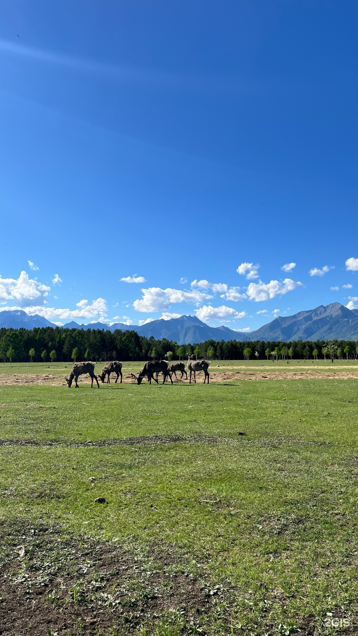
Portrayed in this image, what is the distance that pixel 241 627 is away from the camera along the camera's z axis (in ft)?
12.3

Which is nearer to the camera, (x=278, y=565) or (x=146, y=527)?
(x=278, y=565)

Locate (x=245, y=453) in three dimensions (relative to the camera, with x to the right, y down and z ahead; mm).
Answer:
(2129, 4310, 9836)

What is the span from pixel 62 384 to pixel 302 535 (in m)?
31.2

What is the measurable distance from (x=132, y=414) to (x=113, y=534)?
1035cm

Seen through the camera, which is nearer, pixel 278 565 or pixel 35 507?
pixel 278 565

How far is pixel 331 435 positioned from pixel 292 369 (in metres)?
50.0

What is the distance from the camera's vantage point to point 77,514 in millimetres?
6172

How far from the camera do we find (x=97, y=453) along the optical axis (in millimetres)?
9883

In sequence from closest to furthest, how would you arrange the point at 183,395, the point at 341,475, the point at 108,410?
the point at 341,475 → the point at 108,410 → the point at 183,395

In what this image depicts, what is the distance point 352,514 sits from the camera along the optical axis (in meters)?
6.22

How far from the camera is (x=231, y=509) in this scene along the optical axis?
21.0 feet

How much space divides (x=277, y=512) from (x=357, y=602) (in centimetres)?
224

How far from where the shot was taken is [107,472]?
27.2 feet

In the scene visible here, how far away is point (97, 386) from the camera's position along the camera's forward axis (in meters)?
30.0

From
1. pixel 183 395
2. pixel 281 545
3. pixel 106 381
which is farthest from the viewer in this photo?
pixel 106 381

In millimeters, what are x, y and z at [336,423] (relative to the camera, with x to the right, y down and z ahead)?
(6869, 4610, 13469)

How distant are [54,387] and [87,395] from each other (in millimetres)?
7384

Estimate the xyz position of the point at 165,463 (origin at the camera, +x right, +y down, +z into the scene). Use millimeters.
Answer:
(-387, 4230, 8961)

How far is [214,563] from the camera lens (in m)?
4.79

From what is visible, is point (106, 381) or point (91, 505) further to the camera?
point (106, 381)

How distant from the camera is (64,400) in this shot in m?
20.8

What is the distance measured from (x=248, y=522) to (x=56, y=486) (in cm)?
451
